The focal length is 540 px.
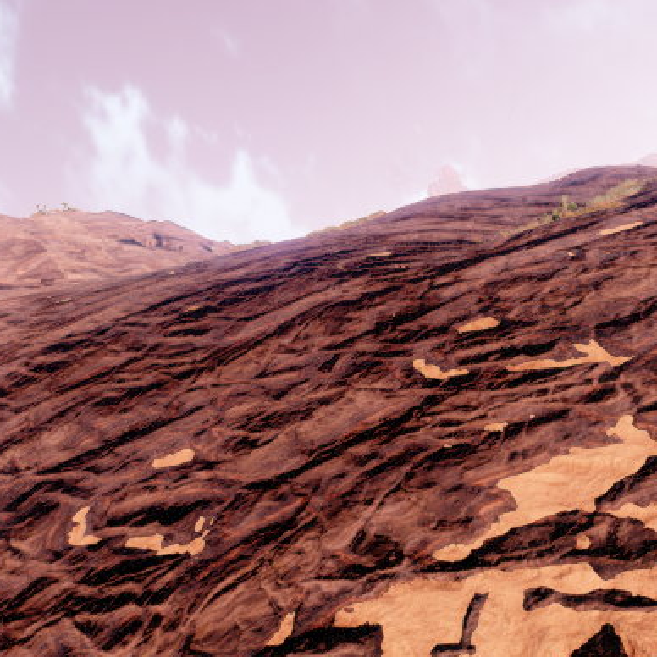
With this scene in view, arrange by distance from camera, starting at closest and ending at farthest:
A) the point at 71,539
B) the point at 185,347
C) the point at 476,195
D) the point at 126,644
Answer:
the point at 126,644
the point at 71,539
the point at 185,347
the point at 476,195

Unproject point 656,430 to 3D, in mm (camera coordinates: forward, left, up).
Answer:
(2632, -1693, -531)

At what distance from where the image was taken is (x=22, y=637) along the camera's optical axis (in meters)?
3.38

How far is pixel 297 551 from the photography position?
3.02m

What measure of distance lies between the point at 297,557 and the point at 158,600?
83cm

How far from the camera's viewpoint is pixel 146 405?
616 cm

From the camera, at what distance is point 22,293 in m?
14.4

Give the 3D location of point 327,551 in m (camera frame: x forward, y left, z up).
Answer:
(2.88, -0.01, -1.17)

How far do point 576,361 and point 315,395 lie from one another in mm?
2313

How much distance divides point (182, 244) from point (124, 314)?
79.3 feet

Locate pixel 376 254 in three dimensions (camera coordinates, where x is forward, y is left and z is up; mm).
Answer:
(8758, -816, 1193)

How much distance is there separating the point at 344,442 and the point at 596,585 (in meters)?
2.27

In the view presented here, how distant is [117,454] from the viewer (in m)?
5.37

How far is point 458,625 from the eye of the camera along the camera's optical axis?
6.72 ft

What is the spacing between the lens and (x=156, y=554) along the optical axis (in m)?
3.58

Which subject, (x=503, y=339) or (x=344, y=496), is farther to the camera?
(x=503, y=339)

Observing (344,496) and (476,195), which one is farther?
(476,195)

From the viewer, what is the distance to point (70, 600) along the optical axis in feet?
11.6

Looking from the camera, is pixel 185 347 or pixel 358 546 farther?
pixel 185 347

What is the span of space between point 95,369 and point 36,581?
402cm

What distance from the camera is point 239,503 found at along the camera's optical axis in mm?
3785

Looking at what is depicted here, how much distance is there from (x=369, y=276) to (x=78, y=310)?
6.08m

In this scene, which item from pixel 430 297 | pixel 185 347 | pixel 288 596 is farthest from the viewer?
pixel 185 347
